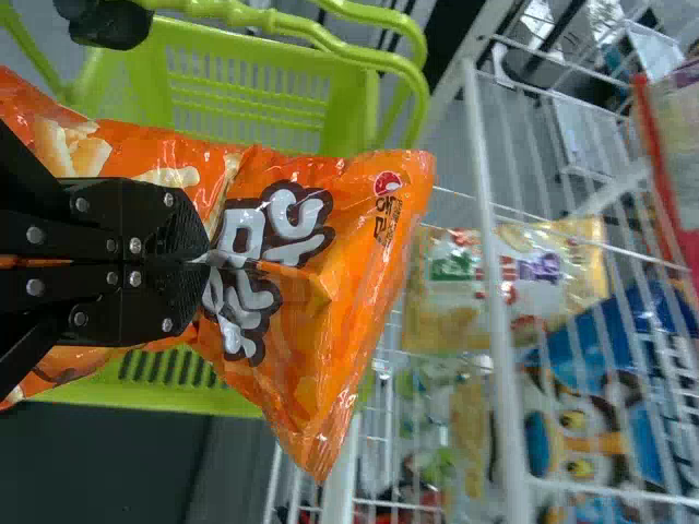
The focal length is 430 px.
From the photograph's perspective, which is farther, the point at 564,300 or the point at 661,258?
the point at 564,300

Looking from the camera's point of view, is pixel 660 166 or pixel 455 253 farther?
pixel 455 253

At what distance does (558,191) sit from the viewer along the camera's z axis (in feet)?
5.773

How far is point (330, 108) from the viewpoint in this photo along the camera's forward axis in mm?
466

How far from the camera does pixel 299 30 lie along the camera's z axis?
0.730ft

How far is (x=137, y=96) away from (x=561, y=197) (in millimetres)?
1715

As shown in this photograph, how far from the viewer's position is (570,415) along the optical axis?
0.377 m

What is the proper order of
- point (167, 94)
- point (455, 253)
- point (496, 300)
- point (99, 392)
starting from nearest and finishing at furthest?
1. point (496, 300)
2. point (99, 392)
3. point (167, 94)
4. point (455, 253)

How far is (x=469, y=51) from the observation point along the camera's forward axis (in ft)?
1.187

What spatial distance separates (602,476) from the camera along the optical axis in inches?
13.27

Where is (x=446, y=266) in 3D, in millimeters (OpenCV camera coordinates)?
(113, 9, 530)

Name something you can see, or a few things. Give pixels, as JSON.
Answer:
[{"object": "orange snack bag", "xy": [360, 218]}]

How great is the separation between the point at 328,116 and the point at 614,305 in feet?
1.143

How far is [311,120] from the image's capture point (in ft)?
1.592

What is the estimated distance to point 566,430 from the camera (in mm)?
373

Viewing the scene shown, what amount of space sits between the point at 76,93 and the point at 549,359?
464 mm

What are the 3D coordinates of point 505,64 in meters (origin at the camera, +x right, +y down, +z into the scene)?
(0.737, -0.955, 2.091)

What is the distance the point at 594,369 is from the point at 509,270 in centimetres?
15.3
